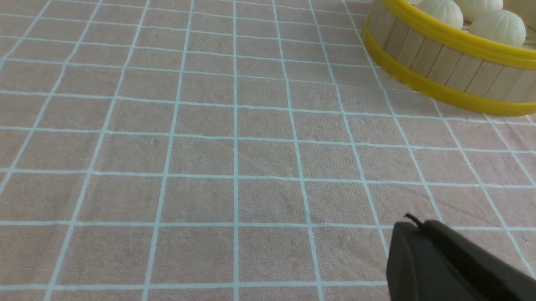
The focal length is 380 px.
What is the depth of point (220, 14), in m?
0.431
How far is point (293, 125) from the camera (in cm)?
31.6
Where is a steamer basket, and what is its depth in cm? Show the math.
Location: (444, 62)
Edge pixels: (437, 99), (464, 31)
Size in pixels = √((464 - 437)² + (99 - 31)²) = 73 px
Real size ≈ 6.6 cm
Distance from the camera = focal length · real size / size in pixels = 380 · 6.6 / 73 = 34.4 cm
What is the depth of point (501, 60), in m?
0.329
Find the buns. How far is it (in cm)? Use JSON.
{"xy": [498, 26], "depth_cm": 37.3}
